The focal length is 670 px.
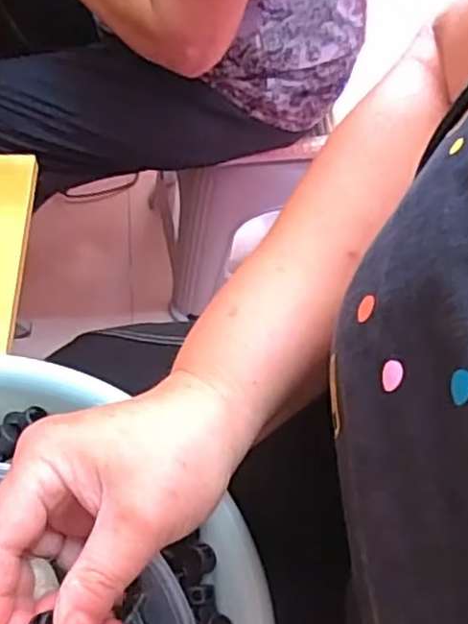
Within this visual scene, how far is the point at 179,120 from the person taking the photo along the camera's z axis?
0.787 m

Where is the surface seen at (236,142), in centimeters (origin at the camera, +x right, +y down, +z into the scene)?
(-0.2, -19.0, 82.4)

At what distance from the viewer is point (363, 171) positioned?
331 mm

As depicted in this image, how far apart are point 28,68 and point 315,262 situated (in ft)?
1.890

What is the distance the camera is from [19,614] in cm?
24.1

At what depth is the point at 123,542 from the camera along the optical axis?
0.778ft

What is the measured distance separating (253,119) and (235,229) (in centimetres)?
19.6

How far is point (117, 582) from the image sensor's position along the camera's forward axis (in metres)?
0.235

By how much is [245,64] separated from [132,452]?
576 millimetres

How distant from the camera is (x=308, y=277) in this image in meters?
0.311

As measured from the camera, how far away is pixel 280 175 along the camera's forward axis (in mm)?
905

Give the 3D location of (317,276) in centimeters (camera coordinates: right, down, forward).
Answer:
(3.6, -1.4, 31.2)

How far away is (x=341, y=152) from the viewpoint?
1.121ft

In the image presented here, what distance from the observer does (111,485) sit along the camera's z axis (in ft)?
0.806

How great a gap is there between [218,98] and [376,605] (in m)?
0.656

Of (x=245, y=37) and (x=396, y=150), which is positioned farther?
(x=245, y=37)

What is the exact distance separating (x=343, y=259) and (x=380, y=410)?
122 mm

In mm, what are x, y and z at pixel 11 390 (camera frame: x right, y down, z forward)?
(-131, 46, 382)

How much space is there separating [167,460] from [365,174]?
164 mm
